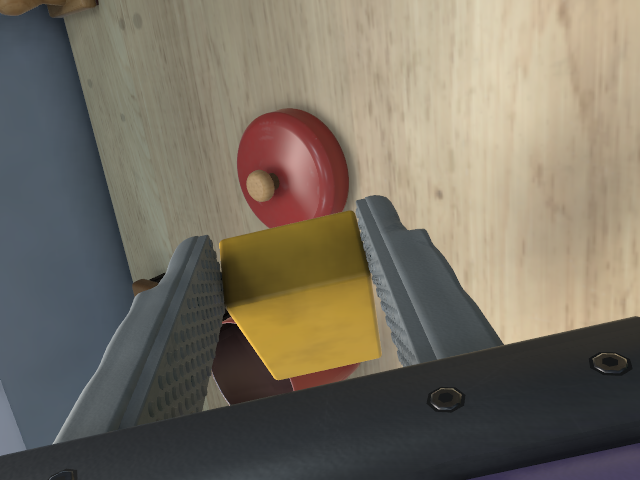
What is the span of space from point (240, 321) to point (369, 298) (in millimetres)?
46

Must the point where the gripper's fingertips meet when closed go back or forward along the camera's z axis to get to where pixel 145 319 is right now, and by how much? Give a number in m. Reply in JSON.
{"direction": "back", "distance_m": 0.055}

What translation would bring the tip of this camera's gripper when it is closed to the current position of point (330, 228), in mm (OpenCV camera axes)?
(14, -7, 1)

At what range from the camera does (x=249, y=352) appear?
42.3 cm

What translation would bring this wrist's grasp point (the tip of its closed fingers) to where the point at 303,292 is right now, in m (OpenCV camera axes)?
(0.005, 0.014, -0.008)

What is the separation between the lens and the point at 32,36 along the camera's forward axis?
491 millimetres

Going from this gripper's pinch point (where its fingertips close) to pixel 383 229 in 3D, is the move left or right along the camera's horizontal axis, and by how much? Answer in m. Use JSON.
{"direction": "right", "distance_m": 0.028}

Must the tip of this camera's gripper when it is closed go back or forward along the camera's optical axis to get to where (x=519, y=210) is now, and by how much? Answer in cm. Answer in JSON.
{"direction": "forward", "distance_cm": 10.7}

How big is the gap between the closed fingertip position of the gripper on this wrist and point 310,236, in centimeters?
0.8

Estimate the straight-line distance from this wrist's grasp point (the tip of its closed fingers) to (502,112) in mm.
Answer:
159

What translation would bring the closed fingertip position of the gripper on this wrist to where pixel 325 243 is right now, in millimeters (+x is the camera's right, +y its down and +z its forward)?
(12, -2, -2)

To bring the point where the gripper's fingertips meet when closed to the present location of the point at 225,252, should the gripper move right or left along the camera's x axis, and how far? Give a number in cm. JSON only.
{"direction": "left", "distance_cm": 2.3}

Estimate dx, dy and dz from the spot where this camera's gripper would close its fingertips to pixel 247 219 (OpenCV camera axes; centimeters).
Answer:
(-4.9, -2.0, 25.2)

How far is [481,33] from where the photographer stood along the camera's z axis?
27.4cm

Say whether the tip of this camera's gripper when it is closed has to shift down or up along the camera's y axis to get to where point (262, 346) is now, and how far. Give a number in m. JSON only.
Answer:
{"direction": "down", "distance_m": 0.038}

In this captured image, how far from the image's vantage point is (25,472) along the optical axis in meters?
0.072

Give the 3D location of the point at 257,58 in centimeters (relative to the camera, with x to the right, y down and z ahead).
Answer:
(-4.3, -12.6, 37.3)

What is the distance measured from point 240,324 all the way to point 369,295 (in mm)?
46

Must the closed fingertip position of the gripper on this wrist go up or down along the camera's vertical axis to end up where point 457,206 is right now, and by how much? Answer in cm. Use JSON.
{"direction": "up", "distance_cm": 2.3}

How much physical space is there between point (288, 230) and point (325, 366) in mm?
78
